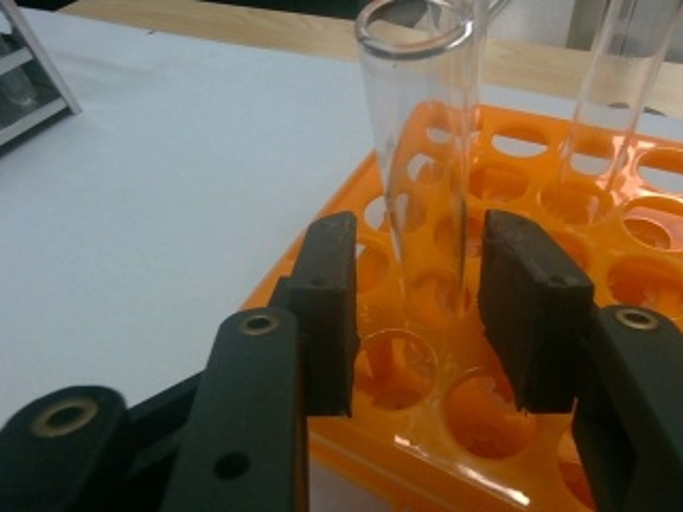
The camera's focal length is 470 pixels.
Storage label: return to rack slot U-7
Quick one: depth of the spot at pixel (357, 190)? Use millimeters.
135 millimetres
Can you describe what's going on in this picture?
A black two-fingered gripper is positioned around a clear test tube standing in an orange rack with round holes. Another clear tube stands farther back in the rack, which sits on a white surface. Part of another rack-like object shows at the left edge.
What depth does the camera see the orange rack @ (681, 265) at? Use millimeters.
104 millimetres
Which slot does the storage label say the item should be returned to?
It should be returned to rack slot U-7.
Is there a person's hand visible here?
No, no hand is visible.
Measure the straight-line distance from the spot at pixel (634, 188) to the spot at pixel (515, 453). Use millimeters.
85 millimetres
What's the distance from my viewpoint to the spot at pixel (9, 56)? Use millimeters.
264 millimetres
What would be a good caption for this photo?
A robotic gripper reaches around a piece of laboratory glassware.
